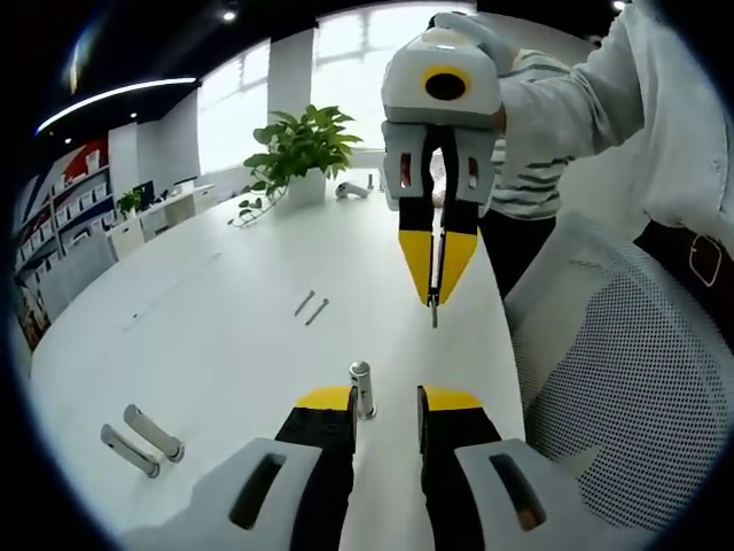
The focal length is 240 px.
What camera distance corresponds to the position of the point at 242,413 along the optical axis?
0.552 feet

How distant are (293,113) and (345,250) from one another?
2.671m

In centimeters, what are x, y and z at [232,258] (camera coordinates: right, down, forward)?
(-32.3, -4.4, 44.2)

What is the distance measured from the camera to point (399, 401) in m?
0.193

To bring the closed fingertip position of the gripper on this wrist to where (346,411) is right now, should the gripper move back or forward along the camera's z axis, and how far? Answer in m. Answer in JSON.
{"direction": "back", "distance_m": 0.034}

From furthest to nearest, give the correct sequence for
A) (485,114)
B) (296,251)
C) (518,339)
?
(296,251)
(518,339)
(485,114)

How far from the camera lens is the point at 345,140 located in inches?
27.07

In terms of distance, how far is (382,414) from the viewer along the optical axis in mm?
181

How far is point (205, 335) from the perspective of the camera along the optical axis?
249 millimetres

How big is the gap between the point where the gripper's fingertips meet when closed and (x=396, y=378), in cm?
10.5

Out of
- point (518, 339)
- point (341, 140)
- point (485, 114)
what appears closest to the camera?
point (485, 114)

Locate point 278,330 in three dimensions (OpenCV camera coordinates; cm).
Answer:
(-12.8, 6.1, 26.8)

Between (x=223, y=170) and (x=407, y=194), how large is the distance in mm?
3874

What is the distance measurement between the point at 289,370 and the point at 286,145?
72.0 centimetres

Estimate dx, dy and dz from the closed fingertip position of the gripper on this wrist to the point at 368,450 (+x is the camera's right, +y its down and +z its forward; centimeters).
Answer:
(-1.5, 7.3, 3.7)

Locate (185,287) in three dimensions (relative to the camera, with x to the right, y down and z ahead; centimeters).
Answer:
(-37.7, 1.5, 34.5)

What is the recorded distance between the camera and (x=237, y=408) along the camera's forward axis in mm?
173

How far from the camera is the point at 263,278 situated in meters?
0.373

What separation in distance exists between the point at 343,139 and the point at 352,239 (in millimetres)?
413

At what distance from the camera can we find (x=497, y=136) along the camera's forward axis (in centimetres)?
14.0

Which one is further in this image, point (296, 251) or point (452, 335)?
point (296, 251)

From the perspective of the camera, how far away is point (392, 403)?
19.1 cm

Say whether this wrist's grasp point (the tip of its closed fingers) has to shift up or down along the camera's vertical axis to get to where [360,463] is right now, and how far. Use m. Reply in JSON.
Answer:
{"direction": "down", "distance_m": 0.078}

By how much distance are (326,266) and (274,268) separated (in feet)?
0.323

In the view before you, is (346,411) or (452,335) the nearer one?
(346,411)

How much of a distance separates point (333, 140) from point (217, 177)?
11.158 ft

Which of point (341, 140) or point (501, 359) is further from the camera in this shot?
point (341, 140)
